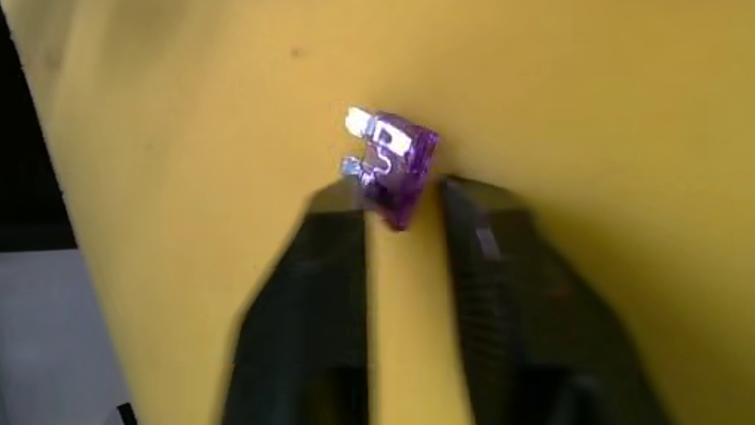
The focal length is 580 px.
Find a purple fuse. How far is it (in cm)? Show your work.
Pixel: (393, 161)
Opposite edges: (370, 204), (395, 116)
Span in pixels = sqrt((395 - 370)^2 + (204 - 116)^2) = 91 px
True span ≈ 1.6 cm
Depth = focal length * true span / span in pixels = 580 * 1.6 / 91 = 10.2 cm
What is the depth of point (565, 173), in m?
0.083
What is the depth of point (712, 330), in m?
0.067
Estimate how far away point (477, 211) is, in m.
0.082
